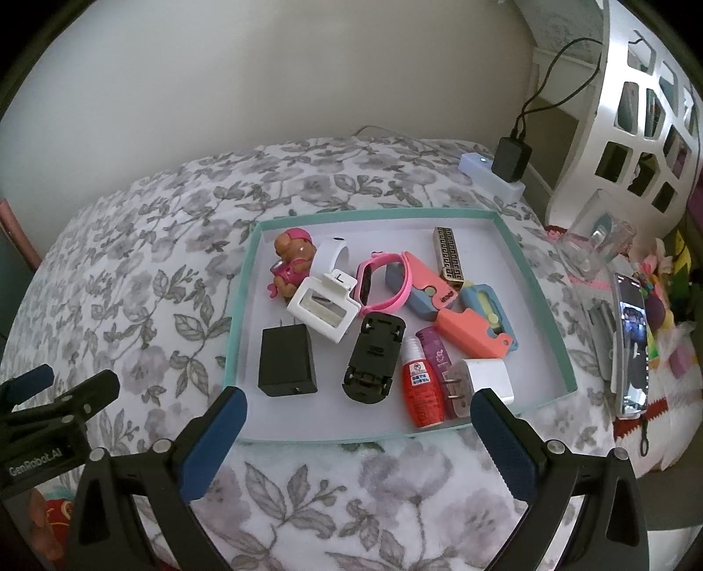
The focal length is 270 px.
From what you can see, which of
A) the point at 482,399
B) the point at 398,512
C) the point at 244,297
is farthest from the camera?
the point at 244,297

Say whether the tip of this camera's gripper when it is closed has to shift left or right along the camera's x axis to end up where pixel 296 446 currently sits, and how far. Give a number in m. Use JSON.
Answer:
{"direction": "left", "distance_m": 0.047}

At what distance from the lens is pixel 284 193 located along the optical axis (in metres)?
0.361

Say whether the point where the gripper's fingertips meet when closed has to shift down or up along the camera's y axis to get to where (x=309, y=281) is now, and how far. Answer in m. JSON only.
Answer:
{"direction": "up", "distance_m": 0.059}

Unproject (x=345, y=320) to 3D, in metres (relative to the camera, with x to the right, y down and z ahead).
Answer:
(-0.008, 0.009, 0.209)

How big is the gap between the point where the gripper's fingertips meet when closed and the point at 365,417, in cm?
8.4

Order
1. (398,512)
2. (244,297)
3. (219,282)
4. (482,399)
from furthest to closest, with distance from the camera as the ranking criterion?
(219,282) → (244,297) → (398,512) → (482,399)

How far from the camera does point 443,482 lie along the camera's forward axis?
0.167 meters

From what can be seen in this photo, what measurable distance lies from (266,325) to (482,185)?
37.9cm

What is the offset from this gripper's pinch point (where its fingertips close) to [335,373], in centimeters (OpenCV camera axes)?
(-1.9, 1.6, 8.9)

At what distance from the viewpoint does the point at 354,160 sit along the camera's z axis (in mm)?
409

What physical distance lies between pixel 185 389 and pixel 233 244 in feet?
0.614

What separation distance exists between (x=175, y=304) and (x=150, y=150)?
55.1 cm

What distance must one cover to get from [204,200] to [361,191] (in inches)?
10.34

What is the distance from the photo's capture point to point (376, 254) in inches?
9.60

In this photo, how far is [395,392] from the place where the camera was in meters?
0.208

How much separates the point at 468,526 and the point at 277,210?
409mm

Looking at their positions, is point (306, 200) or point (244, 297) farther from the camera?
point (306, 200)

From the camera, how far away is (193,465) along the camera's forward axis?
6.1cm

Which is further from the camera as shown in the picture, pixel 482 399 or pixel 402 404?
pixel 402 404

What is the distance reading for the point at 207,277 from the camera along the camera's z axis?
28.5cm

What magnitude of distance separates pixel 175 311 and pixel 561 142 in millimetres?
657

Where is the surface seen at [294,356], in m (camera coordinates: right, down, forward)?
(-0.047, 0.035, 0.197)

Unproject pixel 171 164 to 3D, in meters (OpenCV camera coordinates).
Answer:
(-0.476, -0.371, 0.500)

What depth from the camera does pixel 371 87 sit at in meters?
0.409

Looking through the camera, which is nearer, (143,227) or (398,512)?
(398,512)

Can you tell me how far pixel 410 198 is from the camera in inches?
13.63
